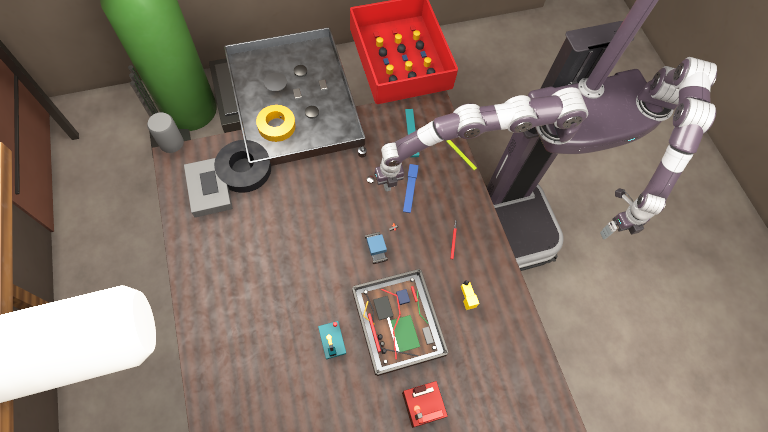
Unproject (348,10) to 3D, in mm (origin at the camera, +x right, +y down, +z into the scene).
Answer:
(-215, -1246, 3201)

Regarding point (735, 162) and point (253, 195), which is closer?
point (253, 195)

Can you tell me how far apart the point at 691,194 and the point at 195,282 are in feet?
9.133

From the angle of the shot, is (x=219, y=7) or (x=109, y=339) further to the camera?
(x=219, y=7)

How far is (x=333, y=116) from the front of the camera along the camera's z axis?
2303mm

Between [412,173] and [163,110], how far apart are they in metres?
1.595

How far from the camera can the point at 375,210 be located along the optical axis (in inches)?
83.99

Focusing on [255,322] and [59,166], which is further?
[59,166]

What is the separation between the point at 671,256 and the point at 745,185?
27.47 inches

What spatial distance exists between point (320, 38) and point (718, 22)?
90.82 inches

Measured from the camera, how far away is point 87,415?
7.991 ft

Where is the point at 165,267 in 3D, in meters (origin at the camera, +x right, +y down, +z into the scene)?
(-1.138, 0.268, 2.749)

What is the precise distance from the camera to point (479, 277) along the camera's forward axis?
6.687ft

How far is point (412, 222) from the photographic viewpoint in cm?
212.0

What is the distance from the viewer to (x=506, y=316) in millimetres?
1980

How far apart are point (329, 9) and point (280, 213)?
1612mm

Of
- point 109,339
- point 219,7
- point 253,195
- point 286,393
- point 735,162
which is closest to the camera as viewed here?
point 109,339

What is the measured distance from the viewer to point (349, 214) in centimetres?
212.0

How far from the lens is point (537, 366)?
6.262ft

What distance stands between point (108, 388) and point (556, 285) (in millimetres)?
2290

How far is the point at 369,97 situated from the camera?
128.86 inches

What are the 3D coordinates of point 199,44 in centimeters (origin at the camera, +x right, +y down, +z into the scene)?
(-108.7, -101.0, 311.0)

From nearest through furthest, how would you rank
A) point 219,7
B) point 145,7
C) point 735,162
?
point 145,7 < point 219,7 < point 735,162
